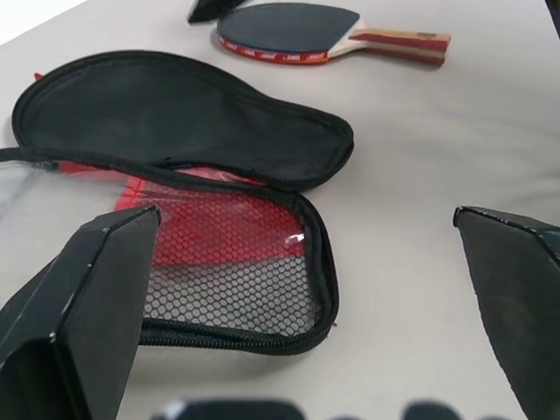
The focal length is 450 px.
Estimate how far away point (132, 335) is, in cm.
8.2
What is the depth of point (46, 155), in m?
0.327
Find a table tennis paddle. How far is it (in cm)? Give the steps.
Location: (280, 31)
Endpoints: (218, 32), (446, 34)
Size in pixels = sqrt((446 - 218)^2 + (34 - 32)^2) = 228 px
Real size ≈ 24.2 cm
Depth = focal length * real size / size in pixels = 450 * 24.2 / 228 = 47.8 cm
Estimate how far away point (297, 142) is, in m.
0.342
